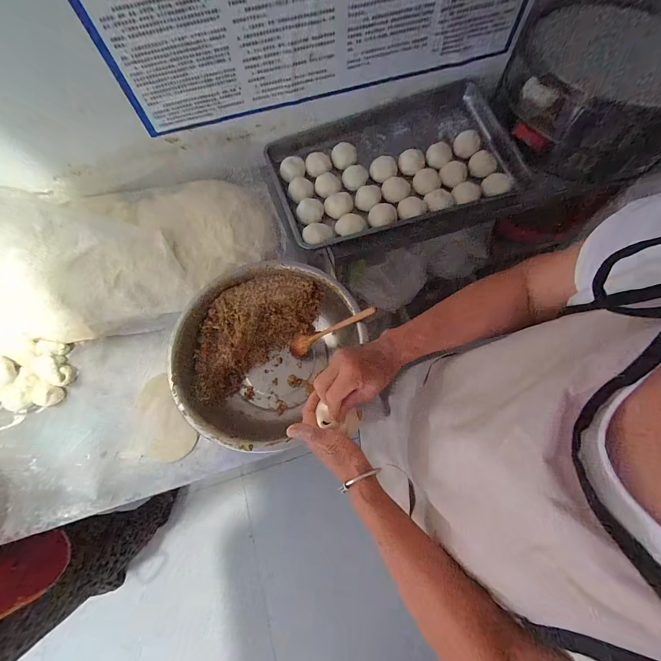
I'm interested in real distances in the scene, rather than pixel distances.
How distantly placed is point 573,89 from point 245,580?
75.05 inches

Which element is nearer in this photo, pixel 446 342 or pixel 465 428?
pixel 465 428

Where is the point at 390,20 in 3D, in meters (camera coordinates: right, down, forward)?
(0.131, -0.679, 0.656)

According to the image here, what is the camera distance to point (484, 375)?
12.48 inches

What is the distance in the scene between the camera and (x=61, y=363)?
0.68 meters

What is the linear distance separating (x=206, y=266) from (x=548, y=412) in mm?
688

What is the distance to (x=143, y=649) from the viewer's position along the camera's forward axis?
3.490 feet

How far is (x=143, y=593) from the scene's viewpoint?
1129 millimetres

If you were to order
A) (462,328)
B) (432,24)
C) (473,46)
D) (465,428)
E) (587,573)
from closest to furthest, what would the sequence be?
(587,573)
(465,428)
(462,328)
(432,24)
(473,46)

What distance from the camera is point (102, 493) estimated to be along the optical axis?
600 mm

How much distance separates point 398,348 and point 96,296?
0.65 meters

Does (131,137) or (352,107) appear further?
(352,107)

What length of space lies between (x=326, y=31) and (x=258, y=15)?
0.484ft

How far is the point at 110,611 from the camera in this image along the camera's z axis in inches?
42.46

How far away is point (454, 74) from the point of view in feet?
2.63

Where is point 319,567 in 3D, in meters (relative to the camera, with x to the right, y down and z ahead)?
(-0.048, 1.051, 1.328)

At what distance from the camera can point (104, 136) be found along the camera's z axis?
720 mm

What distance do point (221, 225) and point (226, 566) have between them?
135.6 cm

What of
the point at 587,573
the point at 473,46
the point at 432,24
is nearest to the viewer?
the point at 587,573

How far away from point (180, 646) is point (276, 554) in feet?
1.37

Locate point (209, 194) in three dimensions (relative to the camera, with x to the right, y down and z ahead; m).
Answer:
(-0.306, -0.344, 0.756)

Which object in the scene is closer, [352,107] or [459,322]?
[459,322]

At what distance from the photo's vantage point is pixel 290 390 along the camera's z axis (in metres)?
0.66
